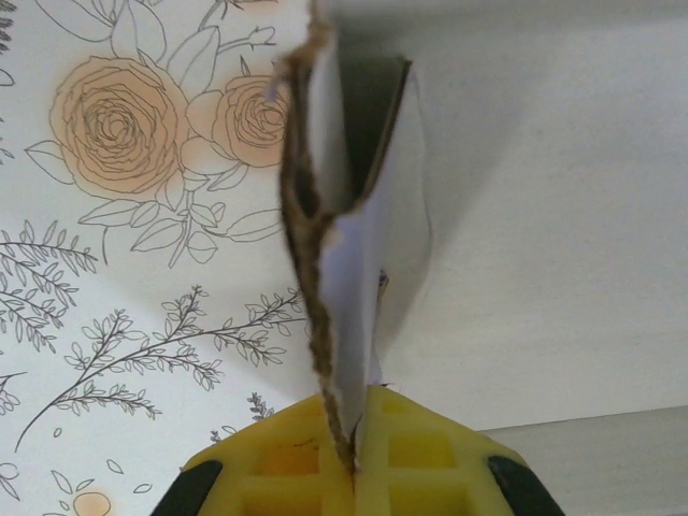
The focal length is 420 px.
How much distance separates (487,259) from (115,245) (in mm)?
114

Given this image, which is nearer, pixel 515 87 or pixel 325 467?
pixel 325 467

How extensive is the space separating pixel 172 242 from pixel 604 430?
0.508 feet

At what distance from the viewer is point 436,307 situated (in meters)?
0.131

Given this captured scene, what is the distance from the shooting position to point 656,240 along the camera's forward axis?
129 mm

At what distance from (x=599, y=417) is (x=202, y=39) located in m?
0.172

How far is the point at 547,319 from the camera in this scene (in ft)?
0.435

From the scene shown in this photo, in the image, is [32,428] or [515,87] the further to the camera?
[32,428]

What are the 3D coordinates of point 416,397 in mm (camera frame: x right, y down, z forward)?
(23, 45, 137)

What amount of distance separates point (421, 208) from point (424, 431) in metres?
0.070

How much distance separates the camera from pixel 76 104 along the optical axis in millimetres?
120

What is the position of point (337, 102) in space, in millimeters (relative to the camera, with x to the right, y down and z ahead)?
(-3, -44, 117)

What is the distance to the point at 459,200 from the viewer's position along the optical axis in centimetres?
12.4

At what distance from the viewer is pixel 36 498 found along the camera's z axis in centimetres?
14.5

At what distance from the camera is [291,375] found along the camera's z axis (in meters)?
0.137

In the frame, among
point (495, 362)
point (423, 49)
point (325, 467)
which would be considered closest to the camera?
point (325, 467)

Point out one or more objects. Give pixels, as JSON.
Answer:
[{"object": "doubled side wall", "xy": [339, 247]}]

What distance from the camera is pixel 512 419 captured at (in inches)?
5.48
